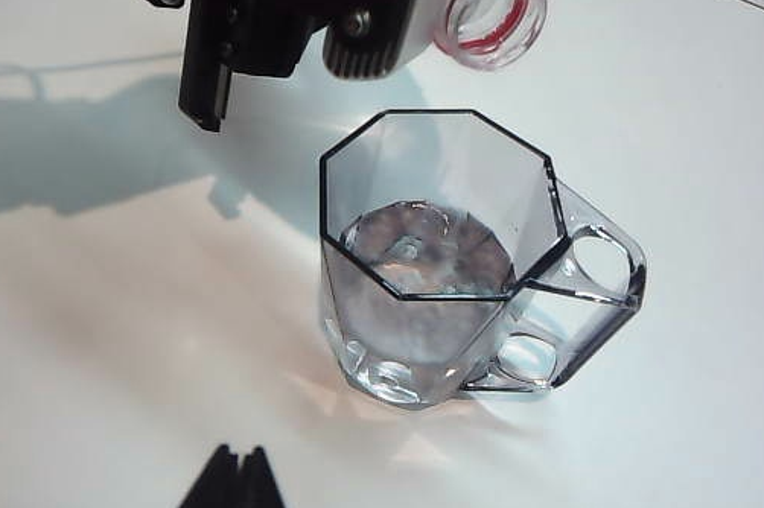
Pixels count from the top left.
[INFO] fingertips to the smoky faceted mug at (439,256) along approach axis: 185 millimetres
[INFO] the smoky faceted mug at (439,256) L/R: Right
